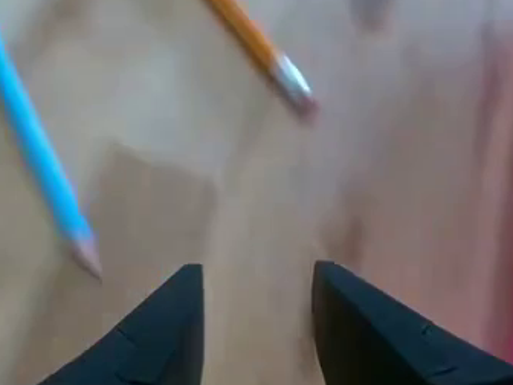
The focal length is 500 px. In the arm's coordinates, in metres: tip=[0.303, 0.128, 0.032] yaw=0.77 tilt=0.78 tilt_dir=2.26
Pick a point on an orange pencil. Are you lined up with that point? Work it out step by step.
Orange pencil: pixel (220, 11)
Spot straight below the gripper: (235, 320)
Gap right in the picture ≈ -0.005 m
Gap up in the picture ≈ 0.114 m
Picture right, in the arm's axes = (cos(yaw), sin(yaw)) = (cos(0.77), sin(0.77)) = (0.718, 0.696)
Picture up, in the arm's axes = (-sin(yaw), cos(yaw)) = (-0.696, 0.718)
Move = gap right × picture right + gap up × picture up = -0.005 × (0.718, 0.696) + 0.114 × (-0.696, 0.718) = (-0.083, 0.078) m
Goal = tip + move = (0.303, 0.128) + (-0.083, 0.078) = (0.220, 0.206) m
Distance to move = √((-0.083)² + 0.078²) = 0.114 m
Lined up (within 0.02 m)? 0.114 ≥ 0.02, so no
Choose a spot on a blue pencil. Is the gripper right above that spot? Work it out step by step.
Blue pencil: pixel (6, 95)
Spot straight below the gripper: (235, 320)
Gap right in the picture ≈ -0.076 m
Gap up in the picture ≈ 0.071 m
Picture right, in the arm's axes = (cos(yaw), sin(yaw)) = (cos(0.77), sin(0.77)) = (0.718, 0.696)
Picture up, in the arm's axes = (-sin(yaw), cos(yaw)) = (-0.696, 0.718)
Move = gap right × picture right + gap up × picture up = -0.076 × (0.718, 0.696) + 0.071 × (-0.696, 0.718) = (-0.104, -0.002) m
Goal = tip + move = (0.303, 0.128) + (-0.104, -0.002) = (0.199, 0.126) m
Distance to move = √((-0.104)² + (-0.002)²) = 0.104 m
Lined up (within 0.02 m)? 0.104 ≥ 0.02, so no
